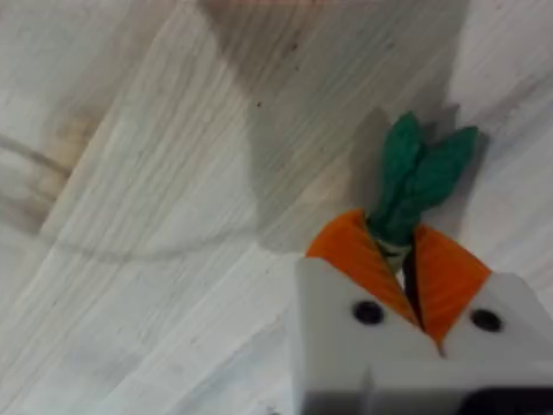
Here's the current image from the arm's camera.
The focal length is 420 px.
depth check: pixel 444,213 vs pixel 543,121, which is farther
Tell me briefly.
Looks like pixel 444,213.

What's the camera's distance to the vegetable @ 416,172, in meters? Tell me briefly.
0.184 m, roughly.

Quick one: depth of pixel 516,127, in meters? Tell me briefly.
Around 0.187 m.

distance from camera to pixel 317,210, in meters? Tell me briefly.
It's roughly 0.210 m from the lens.

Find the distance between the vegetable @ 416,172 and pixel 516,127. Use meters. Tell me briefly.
Just about 0.050 m.

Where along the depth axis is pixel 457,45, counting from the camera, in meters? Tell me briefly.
Estimated at 0.165 m.

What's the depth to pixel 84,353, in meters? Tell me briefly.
Around 0.270 m.

